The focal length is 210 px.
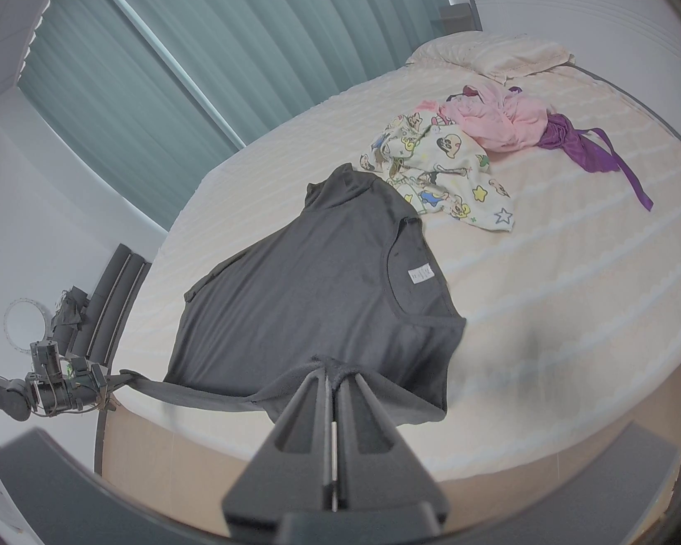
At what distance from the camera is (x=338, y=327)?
29.6cm

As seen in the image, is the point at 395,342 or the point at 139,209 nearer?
the point at 395,342

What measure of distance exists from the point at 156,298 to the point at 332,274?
74.2 cm

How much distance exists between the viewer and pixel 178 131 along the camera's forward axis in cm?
124.6

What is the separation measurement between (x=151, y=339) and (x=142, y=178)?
203.5 cm

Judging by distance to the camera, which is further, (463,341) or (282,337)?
(282,337)

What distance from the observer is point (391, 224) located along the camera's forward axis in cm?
34.3

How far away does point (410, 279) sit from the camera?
0.288 meters

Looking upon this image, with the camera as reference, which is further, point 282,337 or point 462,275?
point 282,337

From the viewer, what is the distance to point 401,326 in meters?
0.261

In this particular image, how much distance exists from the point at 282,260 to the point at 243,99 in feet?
5.002

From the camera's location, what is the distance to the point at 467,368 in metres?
0.208

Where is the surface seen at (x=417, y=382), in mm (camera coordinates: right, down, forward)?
(87, 122, 219)

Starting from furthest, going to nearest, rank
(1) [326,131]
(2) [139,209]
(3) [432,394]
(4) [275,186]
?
(2) [139,209], (1) [326,131], (4) [275,186], (3) [432,394]

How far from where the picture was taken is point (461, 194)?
0.929ft

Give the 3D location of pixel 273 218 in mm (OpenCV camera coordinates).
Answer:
(-172, -137, 524)

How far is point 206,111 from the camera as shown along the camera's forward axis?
1.170m

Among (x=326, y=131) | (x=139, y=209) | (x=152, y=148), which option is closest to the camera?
(x=326, y=131)

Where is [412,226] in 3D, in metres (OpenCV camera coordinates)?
(0.112, -0.069, 0.319)

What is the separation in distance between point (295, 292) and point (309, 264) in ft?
0.185

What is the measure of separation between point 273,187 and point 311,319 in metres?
0.489

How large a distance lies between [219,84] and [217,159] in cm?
63.8

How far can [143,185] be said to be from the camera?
5.090 feet
